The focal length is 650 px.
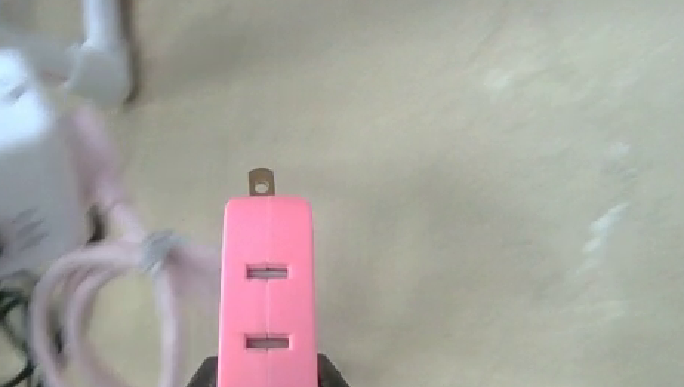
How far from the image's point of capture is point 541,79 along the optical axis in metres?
0.27

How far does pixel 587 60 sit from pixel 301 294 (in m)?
0.19

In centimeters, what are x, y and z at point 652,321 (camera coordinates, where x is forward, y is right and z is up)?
(22.5, 10.5, -4.4)

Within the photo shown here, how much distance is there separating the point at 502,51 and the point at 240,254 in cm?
20.2

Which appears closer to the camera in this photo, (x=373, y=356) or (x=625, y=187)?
(x=625, y=187)

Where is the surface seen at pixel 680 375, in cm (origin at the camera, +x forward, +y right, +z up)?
(21.6, 11.0, -6.0)

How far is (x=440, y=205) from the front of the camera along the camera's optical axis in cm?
28.7

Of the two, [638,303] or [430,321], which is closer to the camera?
[638,303]

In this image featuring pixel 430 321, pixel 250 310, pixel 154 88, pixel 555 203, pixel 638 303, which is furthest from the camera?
pixel 154 88

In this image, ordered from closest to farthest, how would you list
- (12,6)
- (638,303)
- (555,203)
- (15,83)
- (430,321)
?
(15,83) < (638,303) < (555,203) < (430,321) < (12,6)

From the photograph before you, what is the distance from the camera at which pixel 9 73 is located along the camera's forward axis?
20.9 cm

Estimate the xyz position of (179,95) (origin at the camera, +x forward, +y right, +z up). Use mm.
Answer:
(431, -110, 65)

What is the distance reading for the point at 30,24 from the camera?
0.62 m

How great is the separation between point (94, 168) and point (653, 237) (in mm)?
196

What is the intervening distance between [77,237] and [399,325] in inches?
5.67

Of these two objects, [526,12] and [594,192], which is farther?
[526,12]

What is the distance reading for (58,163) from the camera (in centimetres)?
20.2

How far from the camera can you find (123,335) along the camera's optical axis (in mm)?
425

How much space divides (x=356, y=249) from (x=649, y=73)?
0.14 meters

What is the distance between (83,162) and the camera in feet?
0.71

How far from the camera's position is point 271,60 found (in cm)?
37.6

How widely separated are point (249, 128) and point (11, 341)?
32.2cm

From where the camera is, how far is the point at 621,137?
24.5 centimetres
